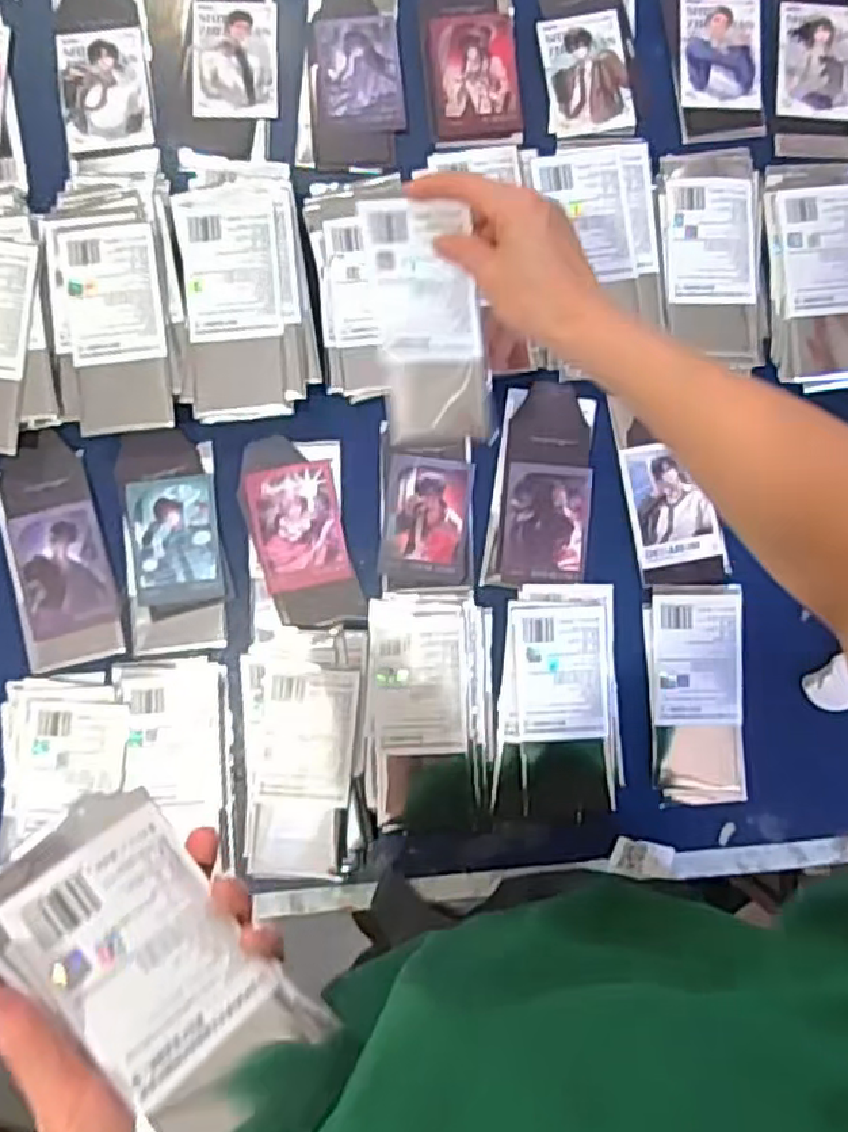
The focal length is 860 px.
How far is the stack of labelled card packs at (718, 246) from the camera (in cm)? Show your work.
Edge pixels: (725, 149), (739, 370)
Actual size ≈ 17.6 cm
Apparent size = sqrt((739 - 725)^2 + (370 - 149)^2) = 221 px
Depth = focal length * actual size / apparent size = 860 * 17.6 / 221 = 68.5 cm
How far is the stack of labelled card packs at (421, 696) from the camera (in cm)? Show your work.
Edge pixels: (400, 593), (403, 822)
Actual size ≈ 17.3 cm
Apparent size = sqrt((403 - 400)^2 + (822 - 593)^2) = 229 px
Depth = focal length * actual size / apparent size = 860 * 17.3 / 229 = 65.0 cm
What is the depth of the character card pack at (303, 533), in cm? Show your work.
Edge pixels: (276, 436), (321, 628)
Actual size ≈ 15.1 cm
Apparent size = sqrt((321 - 276)^2 + (628 - 436)^2) = 197 px
Depth = focal length * actual size / apparent size = 860 * 15.1 / 197 = 65.9 cm
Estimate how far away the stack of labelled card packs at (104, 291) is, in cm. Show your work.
Edge pixels: (97, 157), (131, 432)
Actual size ≈ 21.0 cm
Apparent size = sqrt((131 - 97)^2 + (432 - 157)^2) = 277 px
Depth = focal length * actual size / apparent size = 860 * 21.0 / 277 = 65.2 cm
